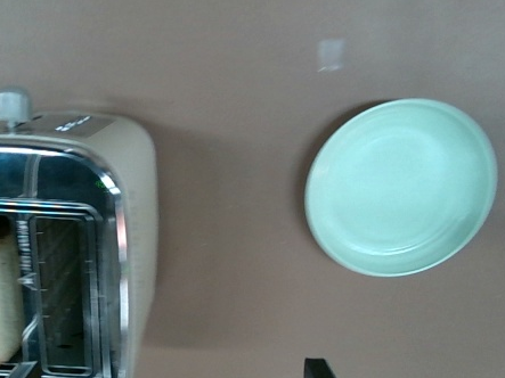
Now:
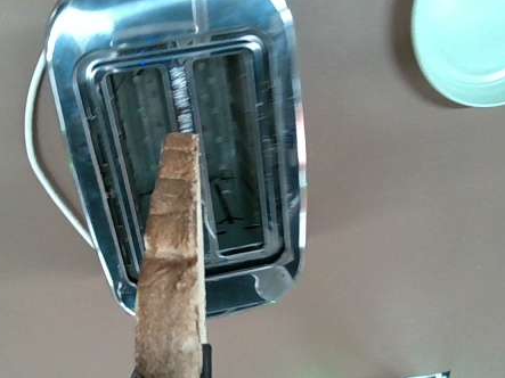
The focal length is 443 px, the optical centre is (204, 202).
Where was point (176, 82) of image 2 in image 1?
[20, 230]
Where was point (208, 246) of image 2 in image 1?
[36, 361]
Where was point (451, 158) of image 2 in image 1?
[343, 311]
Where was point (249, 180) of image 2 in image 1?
[80, 315]
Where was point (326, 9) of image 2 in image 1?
[235, 160]
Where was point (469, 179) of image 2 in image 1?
[359, 333]
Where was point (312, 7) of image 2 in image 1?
[223, 156]
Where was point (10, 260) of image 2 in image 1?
out of view
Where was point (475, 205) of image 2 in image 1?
[364, 358]
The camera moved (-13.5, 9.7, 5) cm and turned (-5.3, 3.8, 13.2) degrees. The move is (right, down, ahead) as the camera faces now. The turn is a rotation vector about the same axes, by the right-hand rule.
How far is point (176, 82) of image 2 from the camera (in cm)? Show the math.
In image 1: (20, 230)
Lens distortion: small
Corrected for the turn = (20, 230) rotated by (5.3, -3.8, -13.2) degrees = (-7, 235)
Disparity in x = -7 − 176 = -183 px
Pixels from centre = -7 − 204 = -211 px
Depth = (focal length × move right − pixels from centre × move ahead) ÷ disparity = (443 × (-13.5) − (-211) × 5) ÷ (-183) = (-5980.5 − (-1055)) ÷ (-183) = -4925.5 ÷ (-183) = 26.9 cm
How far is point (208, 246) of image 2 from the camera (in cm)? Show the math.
In image 1: (36, 361)
Lens distortion: small
Corrected for the turn = (36, 361) rotated by (5.3, -3.8, -13.2) degrees = (44, 356)
Disparity in x = 44 − 208 = -164 px
Pixels from centre = 44 − 204 = -160 px
Depth = (focal length × move right − pixels from centre × move ahead) ÷ disparity = (443 × (-13.5) − (-160) × 5) ÷ (-164) = (-5980.5 − (-800)) ÷ (-164) = -5180.5 ÷ (-164) = 31.6 cm
